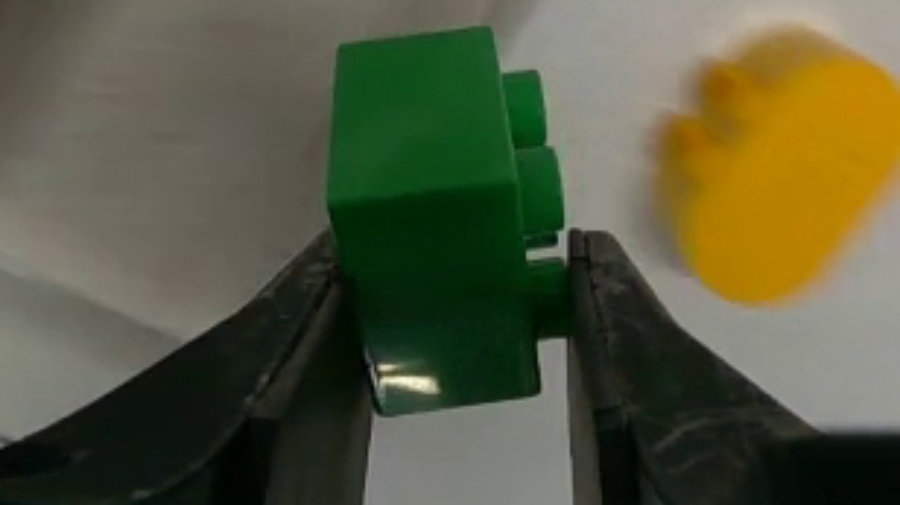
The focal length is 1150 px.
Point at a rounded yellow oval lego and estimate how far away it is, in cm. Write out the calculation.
Position in the image: (793, 141)
Edges: (689, 265), (854, 53)
Span in the image = √((854 - 689)² + (265 - 53)²) = 269 px
Real span ≈ 6.0 cm
Distance from the camera = focal length × real span / span in the image = 1150 × 6.0 / 269 = 25.7 cm
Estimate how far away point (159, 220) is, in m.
0.272
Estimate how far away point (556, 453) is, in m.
0.308
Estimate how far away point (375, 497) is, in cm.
30.4
